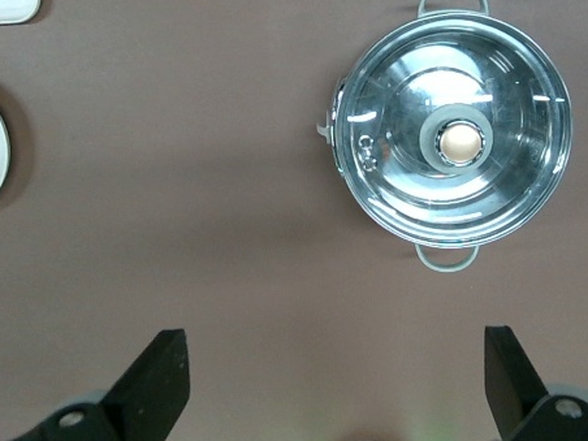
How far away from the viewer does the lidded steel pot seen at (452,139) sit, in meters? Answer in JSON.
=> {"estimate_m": 0.461}
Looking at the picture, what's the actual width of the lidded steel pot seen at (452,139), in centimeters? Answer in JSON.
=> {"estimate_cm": 24.2}
